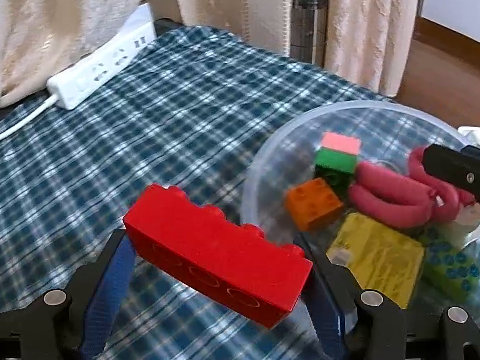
In which direction, right or left, would the yellow flat box at (377, 259) travel across the frame if it were taken away from the middle?
Right.

When adding a border on one side to centre the yellow flat box at (377, 259), which side is left without a border, right or left?
Left.

